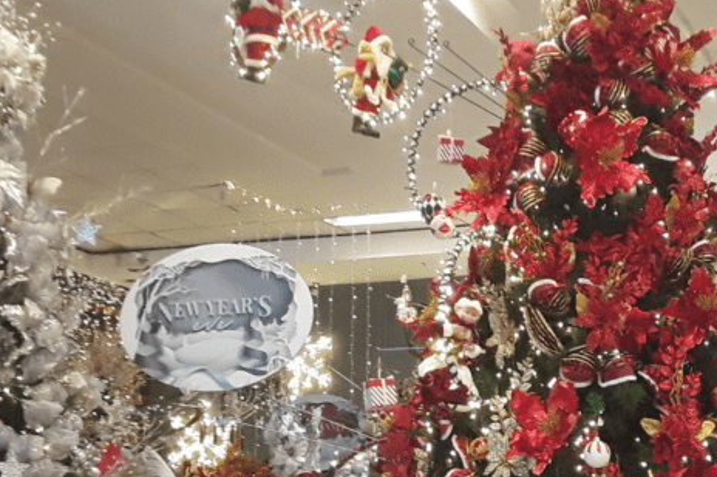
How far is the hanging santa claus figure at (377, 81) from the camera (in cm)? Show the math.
Edge pixels: (400, 57), (352, 131)
Physical span ≈ 28.2 cm
Span in pixels = √((400 − 352)² + (131 − 57)²) = 88 px
Focal length ≈ 1260 px
Depth = focal length × physical span ÷ span in pixels = 1260 × 28.2 ÷ 88 = 403.8 cm
